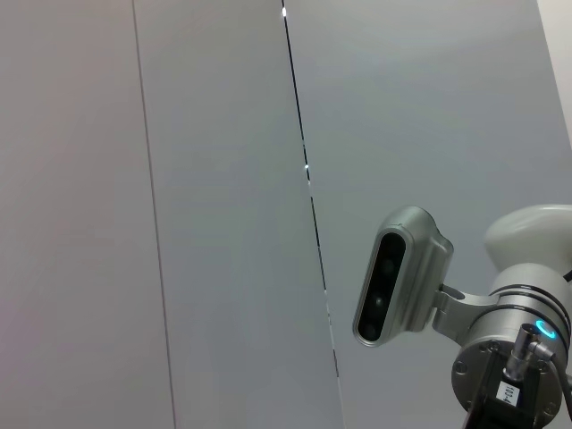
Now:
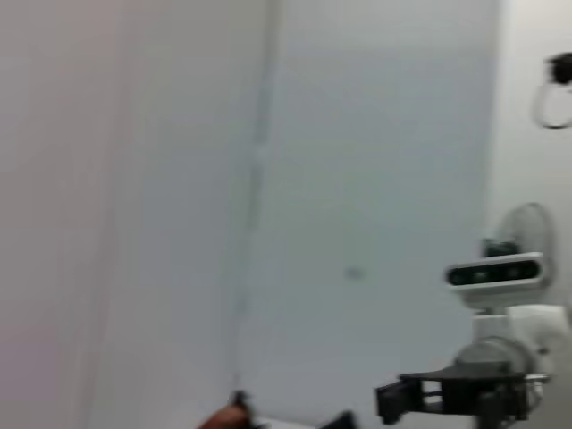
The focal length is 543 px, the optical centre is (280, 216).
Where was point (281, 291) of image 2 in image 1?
[351, 349]
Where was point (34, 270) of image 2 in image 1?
[61, 375]
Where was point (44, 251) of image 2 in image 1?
[69, 352]
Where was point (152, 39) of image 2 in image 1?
[150, 103]
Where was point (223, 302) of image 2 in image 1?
[290, 373]
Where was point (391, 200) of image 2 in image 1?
[448, 220]
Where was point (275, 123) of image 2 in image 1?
[303, 170]
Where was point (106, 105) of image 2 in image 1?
[113, 179]
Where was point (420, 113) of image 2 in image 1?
[456, 120]
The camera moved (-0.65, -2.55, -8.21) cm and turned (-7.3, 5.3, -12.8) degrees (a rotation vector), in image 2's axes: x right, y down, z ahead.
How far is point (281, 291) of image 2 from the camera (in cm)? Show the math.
In image 1: (351, 349)
Lens distortion: small
Corrected for the turn = (351, 349) rotated by (7.3, -5.3, 12.8) degrees = (277, 284)
Shift in y = 284 − 291 = -7 px, too small to triangulate
Depth by eye ≈ 101.1 cm
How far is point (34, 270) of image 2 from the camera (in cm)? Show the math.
In image 1: (61, 375)
Lens distortion: small
Corrected for the turn = (61, 375) rotated by (7.3, -5.3, 12.8) degrees = (-17, 250)
Shift in x = -17 − 34 = -51 px
Pixels from centre = -17 − 280 = -297 px
Depth = (focal length × move right − pixels from centre × move ahead) / shift = (543 × (-0.65) − (-297) × (-8.21)) / (-51) = (-352.95 − 2438.37) / (-51) = -2791.32 / (-51) = 54.7 cm
